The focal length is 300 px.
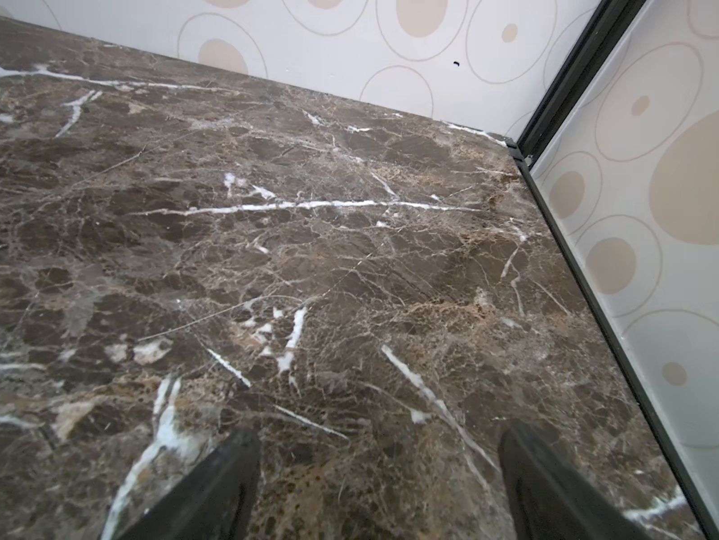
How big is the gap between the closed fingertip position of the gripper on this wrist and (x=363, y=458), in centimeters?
6.7

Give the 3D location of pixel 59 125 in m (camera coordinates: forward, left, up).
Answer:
(0.249, 0.230, 0.104)

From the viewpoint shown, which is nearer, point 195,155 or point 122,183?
point 122,183

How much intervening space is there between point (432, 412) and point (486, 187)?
234 mm

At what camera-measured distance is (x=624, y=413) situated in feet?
0.619

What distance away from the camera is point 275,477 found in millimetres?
141

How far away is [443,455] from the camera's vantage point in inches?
6.21

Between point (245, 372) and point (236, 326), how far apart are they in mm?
26

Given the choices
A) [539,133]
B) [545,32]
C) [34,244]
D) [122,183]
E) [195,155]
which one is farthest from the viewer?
[539,133]

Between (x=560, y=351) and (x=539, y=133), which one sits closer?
(x=560, y=351)

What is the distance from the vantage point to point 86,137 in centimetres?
24.7

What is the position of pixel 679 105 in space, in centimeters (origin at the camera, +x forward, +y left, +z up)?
(26.0, -29.8, 14.2)

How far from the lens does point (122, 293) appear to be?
18.0 cm

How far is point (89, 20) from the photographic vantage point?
358mm

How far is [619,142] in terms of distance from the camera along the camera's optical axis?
12.30 inches

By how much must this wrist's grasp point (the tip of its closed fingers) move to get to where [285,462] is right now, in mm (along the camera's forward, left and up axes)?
(50, 42, -34)

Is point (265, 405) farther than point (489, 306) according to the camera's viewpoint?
No

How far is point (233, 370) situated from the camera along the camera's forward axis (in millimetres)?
165

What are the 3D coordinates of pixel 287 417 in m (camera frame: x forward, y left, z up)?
(0.156, 0.036, -0.069)

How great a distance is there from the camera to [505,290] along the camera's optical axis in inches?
9.19

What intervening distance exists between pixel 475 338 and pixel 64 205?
0.281m

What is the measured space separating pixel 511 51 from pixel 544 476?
44.7 centimetres

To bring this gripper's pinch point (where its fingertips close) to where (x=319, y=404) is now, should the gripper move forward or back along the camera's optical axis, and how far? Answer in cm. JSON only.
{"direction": "forward", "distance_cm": 6.7}

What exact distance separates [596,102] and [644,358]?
11.05 inches

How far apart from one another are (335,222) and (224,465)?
0.603ft

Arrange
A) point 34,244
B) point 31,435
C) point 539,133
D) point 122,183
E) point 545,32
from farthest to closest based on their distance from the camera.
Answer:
point 539,133 → point 545,32 → point 122,183 → point 34,244 → point 31,435

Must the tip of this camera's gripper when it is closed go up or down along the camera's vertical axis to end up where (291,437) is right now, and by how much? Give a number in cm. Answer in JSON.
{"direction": "down", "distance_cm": 2.7}
